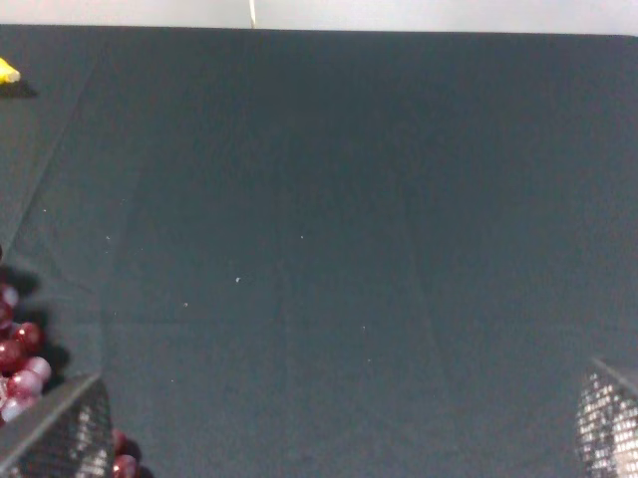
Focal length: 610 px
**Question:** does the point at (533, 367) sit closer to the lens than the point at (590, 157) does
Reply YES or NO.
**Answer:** YES.

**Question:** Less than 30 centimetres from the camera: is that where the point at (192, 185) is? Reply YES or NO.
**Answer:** NO.

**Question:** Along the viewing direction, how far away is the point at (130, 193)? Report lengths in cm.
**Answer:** 49.8 centimetres.

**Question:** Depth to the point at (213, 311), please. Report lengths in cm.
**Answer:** 42.4 centimetres.

